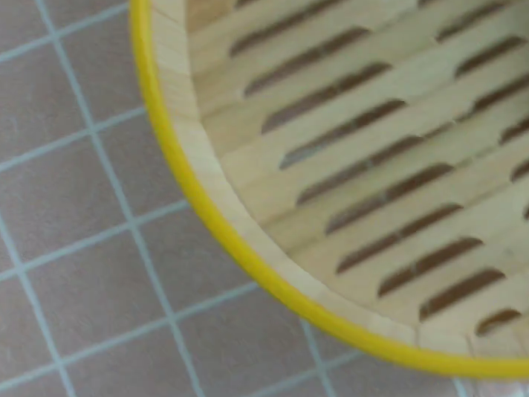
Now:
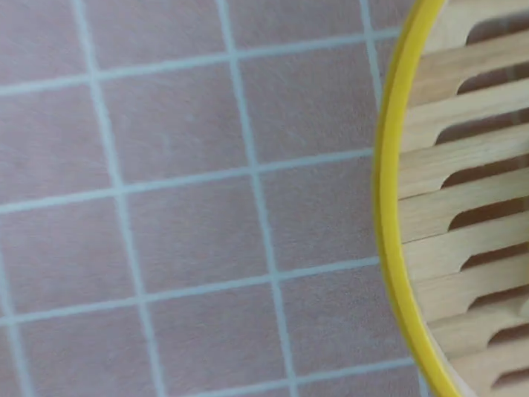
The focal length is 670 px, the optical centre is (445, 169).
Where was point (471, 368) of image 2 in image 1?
[313, 257]
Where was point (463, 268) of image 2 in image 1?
[282, 167]
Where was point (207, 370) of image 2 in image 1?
[94, 325]
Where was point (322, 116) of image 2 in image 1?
hidden
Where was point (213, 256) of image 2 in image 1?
[73, 220]
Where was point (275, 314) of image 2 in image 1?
[141, 260]
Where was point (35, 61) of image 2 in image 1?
out of view
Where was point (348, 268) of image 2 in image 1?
hidden
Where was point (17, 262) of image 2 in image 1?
out of view
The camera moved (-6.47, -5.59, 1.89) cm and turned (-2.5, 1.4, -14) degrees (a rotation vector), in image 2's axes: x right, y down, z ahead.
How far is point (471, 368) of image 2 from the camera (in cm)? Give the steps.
Same point in image 1: (313, 257)
Lens distortion: small
Without the rotation = (313, 257) rotated by (2.5, -1.4, 14) degrees = (283, 192)
Disparity in x = 283 - 471 = -188 px
Pixels from centre = 283 - 445 = -162 px
Depth = (focal length × move right - pixels from centre × move ahead) / disparity = (670 × (-6.47) - (-162) × 1.89) / (-188) = (-4334.9 - (-306.18)) / (-188) = -4028.72 / (-188) = 21.4 cm
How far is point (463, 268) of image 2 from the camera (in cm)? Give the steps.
Same point in image 1: (282, 167)
Lens distortion: small
Without the rotation = (282, 167) rotated by (2.5, -1.4, 14) degrees = (273, 96)
Disparity in x = 273 - 463 = -190 px
Pixels from centre = 273 - 445 = -172 px
Depth = (focal length × move right - pixels from centre × move ahead) / disparity = (670 × (-6.47) - (-172) × 1.89) / (-190) = (-4334.9 - (-325.08)) / (-190) = -4009.82 / (-190) = 21.1 cm
